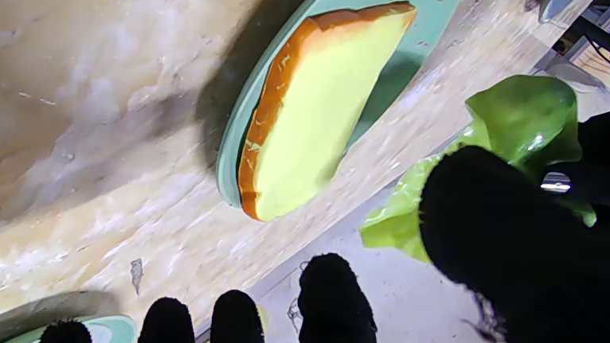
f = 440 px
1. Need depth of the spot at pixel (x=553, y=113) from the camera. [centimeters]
28 centimeters.
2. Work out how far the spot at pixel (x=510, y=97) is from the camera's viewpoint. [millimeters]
286 millimeters.
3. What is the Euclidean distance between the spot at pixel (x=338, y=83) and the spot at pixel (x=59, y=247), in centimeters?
16 centimeters.
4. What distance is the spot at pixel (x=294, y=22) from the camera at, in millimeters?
169 millimeters.
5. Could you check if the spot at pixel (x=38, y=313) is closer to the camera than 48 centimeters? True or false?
True.
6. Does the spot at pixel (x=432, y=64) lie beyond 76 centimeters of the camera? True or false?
False.
